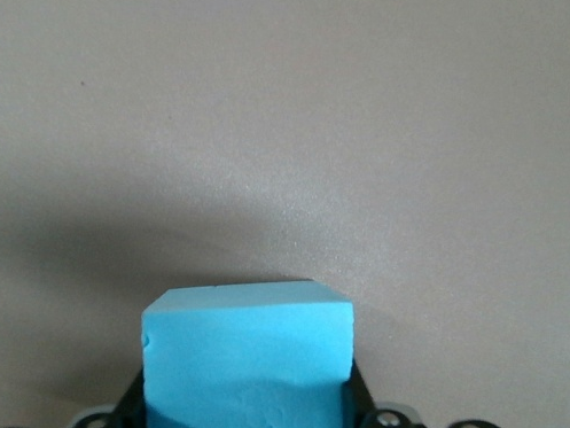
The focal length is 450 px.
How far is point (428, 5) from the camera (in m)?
0.20
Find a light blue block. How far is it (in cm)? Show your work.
Location: (247, 362)
Opposite edges: (145, 384), (341, 384)
Span in pixels = 341 − 145 = 196 px
Real span ≈ 5.7 cm
Depth = focal length × real span / span in pixels = 450 × 5.7 / 196 = 13.1 cm
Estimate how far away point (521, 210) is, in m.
0.20
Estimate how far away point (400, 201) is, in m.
0.19
